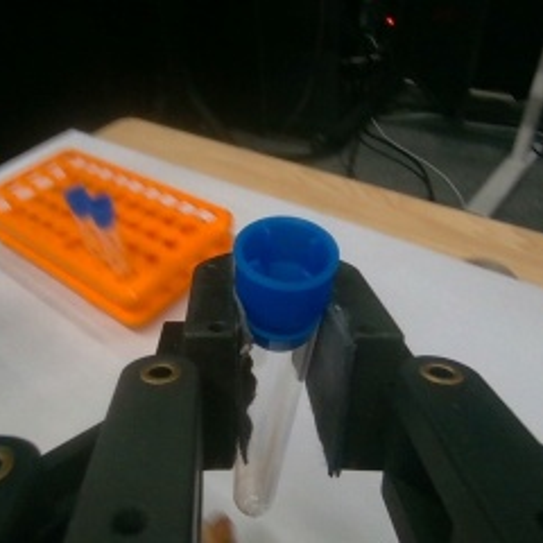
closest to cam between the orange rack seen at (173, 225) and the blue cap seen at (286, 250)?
blue cap
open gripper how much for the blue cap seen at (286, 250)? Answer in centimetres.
1.5
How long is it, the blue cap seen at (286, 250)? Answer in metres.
0.023
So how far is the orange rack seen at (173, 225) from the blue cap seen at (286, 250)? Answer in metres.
0.329
